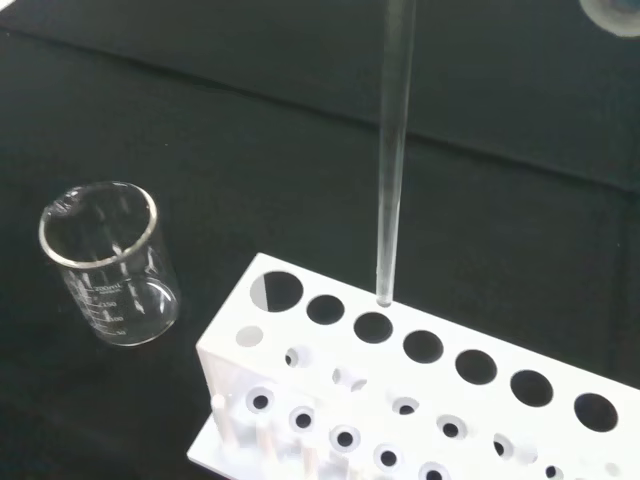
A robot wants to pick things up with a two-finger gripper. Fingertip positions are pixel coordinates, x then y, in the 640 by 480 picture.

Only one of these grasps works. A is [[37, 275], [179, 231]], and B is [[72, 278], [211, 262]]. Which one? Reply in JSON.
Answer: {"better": "A", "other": "finger_hits_object"}

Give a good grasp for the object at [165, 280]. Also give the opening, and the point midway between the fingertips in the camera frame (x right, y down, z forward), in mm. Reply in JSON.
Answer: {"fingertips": [[36, 274], [176, 224]], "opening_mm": 90, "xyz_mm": [-138, 5, 396]}

